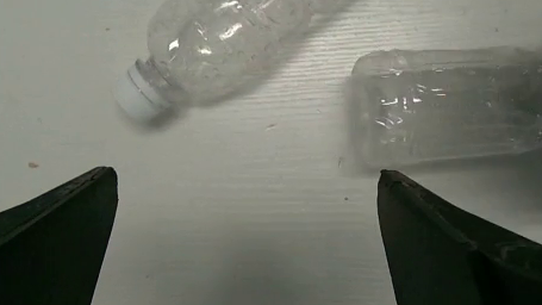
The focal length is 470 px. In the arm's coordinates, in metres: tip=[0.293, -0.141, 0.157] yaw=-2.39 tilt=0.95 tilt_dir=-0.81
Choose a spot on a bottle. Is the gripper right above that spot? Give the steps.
Bottle: at (422, 105)
Spot straight below the gripper: (258, 168)
Gap right in the picture ~ 0.101 m
Gap up in the picture ~ 0.040 m
Picture right, in the arm's axes = (cos(yaw), sin(yaw)) = (cos(-2.39), sin(-2.39)) = (-0.731, -0.683)
Picture up, in the arm's axes = (-sin(yaw), cos(yaw)) = (0.683, -0.731)
Move = gap right * picture right + gap up * picture up = 0.101 * (-0.731, -0.683) + 0.040 * (0.683, -0.731) = (-0.047, -0.098) m
Target = tip + move = (0.293, -0.141) + (-0.047, -0.098) = (0.246, -0.239) m
Distance to move = sqrt((-0.047)**2 + (-0.098)**2) = 0.109 m
Lined up (within 0.02 m)? 0.109 >= 0.02, so no
